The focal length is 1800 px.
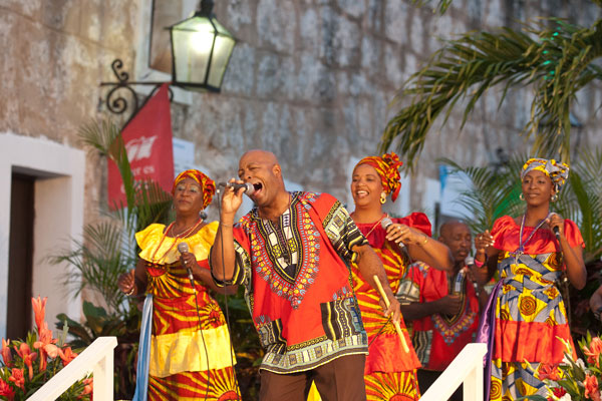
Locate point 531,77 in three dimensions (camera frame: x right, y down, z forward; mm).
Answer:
(1839, -982, 14353)

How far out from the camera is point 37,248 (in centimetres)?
1567

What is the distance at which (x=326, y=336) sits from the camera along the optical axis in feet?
25.1

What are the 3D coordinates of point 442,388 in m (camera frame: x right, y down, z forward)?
(0.53, 0.70, 6.70)

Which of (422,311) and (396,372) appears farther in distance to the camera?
(422,311)

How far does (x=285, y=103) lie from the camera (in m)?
20.9

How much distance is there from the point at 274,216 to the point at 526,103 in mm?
22876

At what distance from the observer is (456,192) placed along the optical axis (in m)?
26.8

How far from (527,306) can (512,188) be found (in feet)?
17.0

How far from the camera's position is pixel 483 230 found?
15.5m

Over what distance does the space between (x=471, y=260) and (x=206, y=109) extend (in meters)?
8.12

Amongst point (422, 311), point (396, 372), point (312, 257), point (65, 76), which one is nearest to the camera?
point (312, 257)

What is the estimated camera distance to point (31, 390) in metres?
8.84

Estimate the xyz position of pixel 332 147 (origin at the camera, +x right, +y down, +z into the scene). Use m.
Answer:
(0.38, -0.64, 21.73)

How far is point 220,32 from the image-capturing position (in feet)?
52.1

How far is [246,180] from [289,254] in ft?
1.27

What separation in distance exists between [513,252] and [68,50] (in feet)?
20.6

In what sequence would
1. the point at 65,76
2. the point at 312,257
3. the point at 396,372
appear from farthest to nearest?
the point at 65,76 > the point at 396,372 > the point at 312,257

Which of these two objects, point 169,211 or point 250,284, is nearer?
point 250,284

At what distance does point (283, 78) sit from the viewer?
68.3 feet

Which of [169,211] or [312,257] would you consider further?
[169,211]

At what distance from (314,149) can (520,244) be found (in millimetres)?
11186

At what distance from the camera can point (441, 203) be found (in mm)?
26212
